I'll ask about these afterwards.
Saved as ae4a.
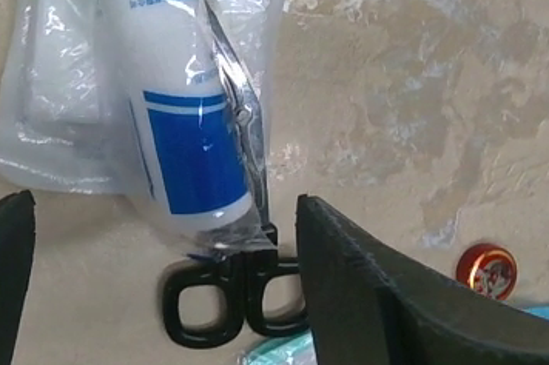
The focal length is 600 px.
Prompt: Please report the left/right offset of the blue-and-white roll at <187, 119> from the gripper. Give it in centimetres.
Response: Right 0.6 cm

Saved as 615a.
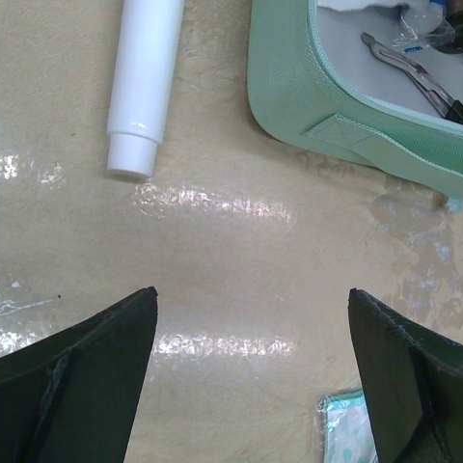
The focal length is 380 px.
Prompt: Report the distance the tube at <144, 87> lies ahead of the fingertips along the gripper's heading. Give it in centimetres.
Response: 11.9 cm

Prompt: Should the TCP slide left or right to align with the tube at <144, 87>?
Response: Left

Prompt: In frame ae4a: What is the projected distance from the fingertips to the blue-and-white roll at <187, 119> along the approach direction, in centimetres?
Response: 3.6 cm

